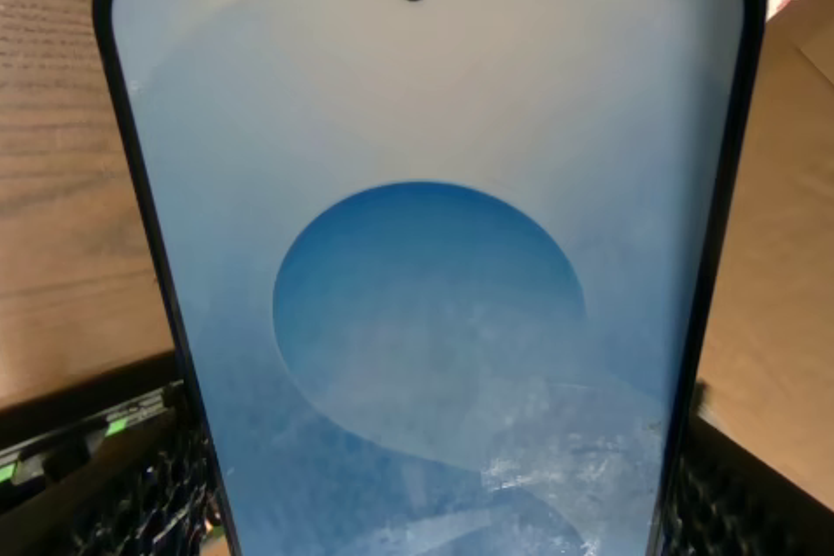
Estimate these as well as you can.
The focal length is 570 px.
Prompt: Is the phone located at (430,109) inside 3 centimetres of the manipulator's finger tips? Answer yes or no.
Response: No.

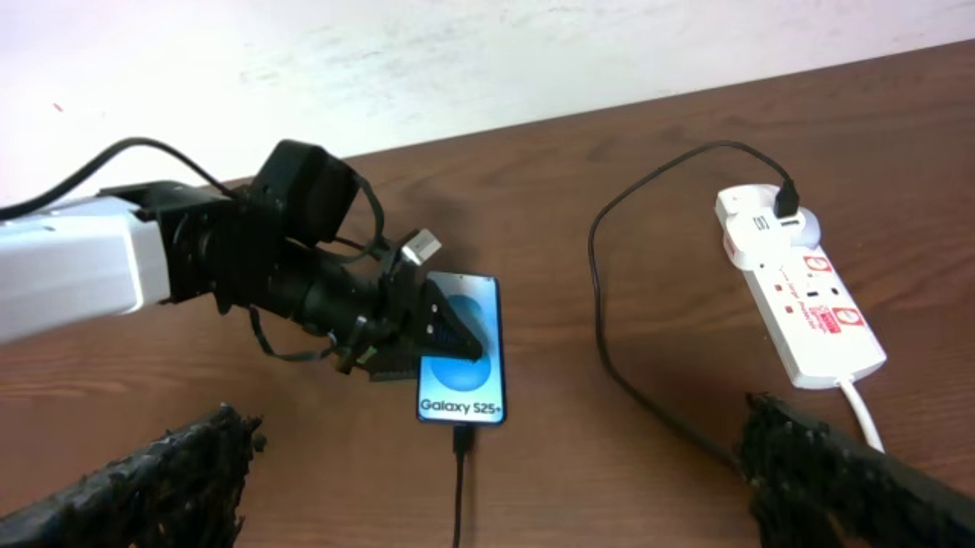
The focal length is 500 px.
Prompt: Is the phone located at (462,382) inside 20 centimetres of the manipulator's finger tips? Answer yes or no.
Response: No.

